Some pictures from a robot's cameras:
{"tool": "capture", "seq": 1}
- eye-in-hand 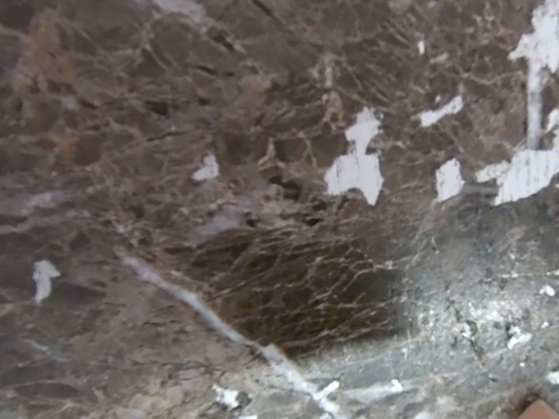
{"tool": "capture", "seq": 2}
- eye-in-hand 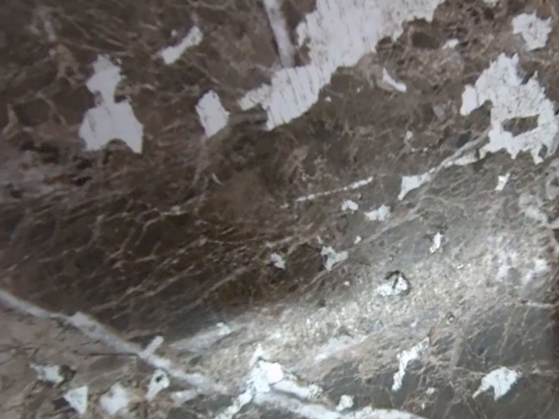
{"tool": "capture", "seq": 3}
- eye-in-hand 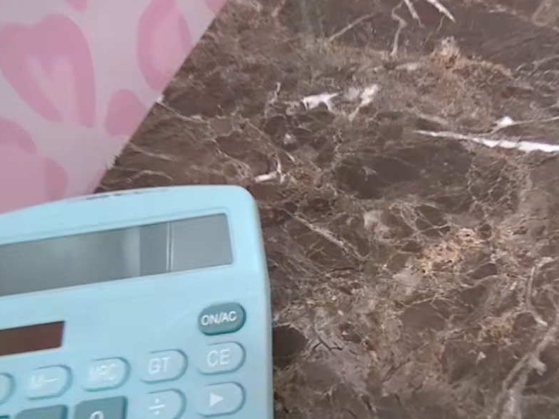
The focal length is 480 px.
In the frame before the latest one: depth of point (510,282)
14.9 cm

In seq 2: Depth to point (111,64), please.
13.8 cm

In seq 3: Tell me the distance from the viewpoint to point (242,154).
27.5 cm

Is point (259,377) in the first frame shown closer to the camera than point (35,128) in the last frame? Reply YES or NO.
YES

